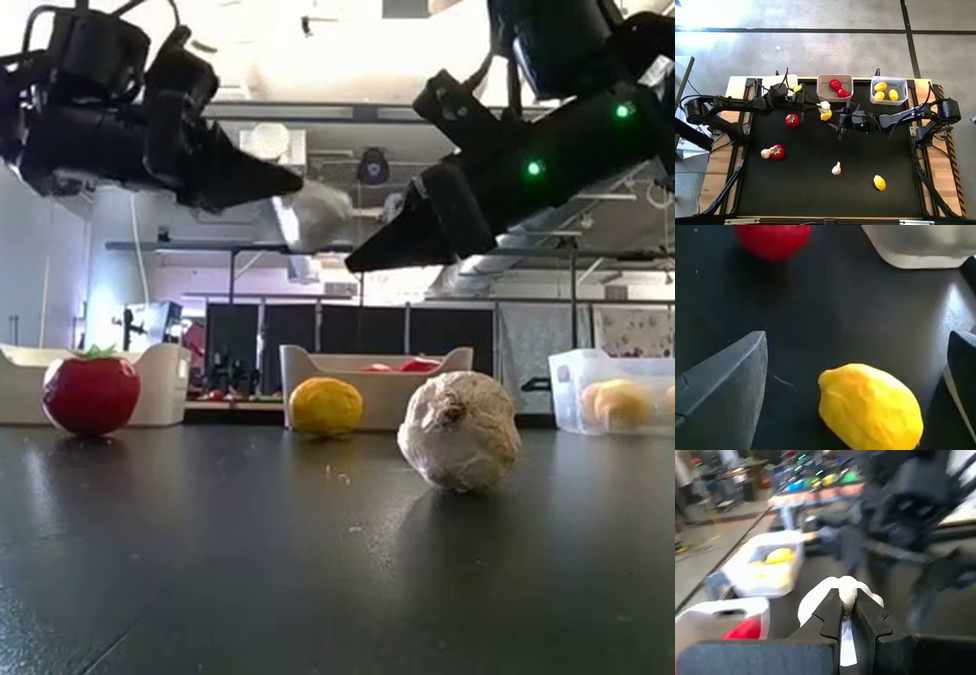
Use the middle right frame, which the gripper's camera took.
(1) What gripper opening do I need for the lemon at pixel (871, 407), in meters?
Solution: About 0.07 m, judging by the image.
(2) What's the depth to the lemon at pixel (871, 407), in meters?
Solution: It's roughly 0.20 m from the lens.
